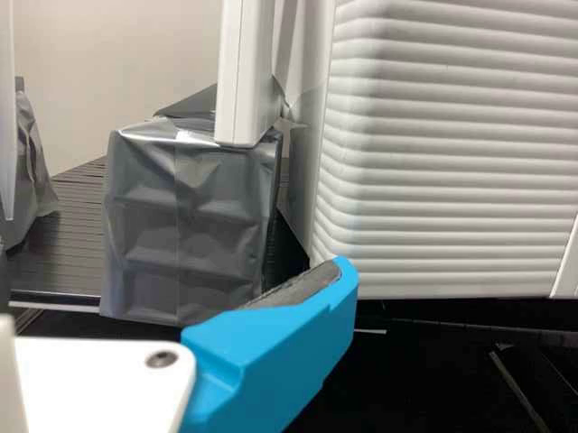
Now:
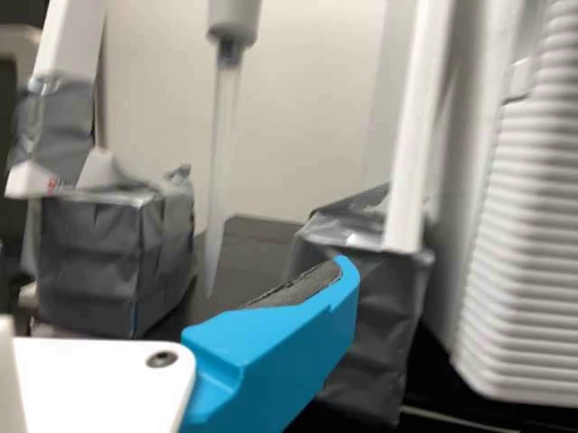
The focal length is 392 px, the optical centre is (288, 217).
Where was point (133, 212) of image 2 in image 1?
out of view
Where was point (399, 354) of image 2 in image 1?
[250, 265]
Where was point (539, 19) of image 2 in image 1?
out of view
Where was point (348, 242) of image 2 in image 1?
[176, 139]
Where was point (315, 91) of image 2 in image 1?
out of view
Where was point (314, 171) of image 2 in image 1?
hidden
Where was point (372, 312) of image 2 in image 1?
[213, 221]
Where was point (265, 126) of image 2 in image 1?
[146, 40]
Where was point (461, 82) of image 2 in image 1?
out of view
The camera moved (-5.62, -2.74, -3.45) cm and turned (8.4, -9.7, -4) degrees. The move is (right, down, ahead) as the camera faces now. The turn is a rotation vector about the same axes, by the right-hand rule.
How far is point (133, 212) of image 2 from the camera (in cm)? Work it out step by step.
In image 1: out of view, so can't triangulate
Depth by eye ≈ 29.7 cm
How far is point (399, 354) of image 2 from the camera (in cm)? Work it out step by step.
In image 1: (250, 265)
Lens distortion: small
With the camera's turn undone = (250, 265) rotated by (-8.4, 9.7, 4) degrees = (311, 324)
Shift in x = 311 − 399 = -88 px
Pixels from centre = 311 − 288 = 23 px
Depth = (focal length × move right − pixels from centre × move ahead) ÷ shift = (392 × (-5.62) − 23 × (-3.45)) ÷ (-88) = (-2203.04 − (-79.35)) ÷ (-88) = -2123.69 ÷ (-88) = 24.1 cm
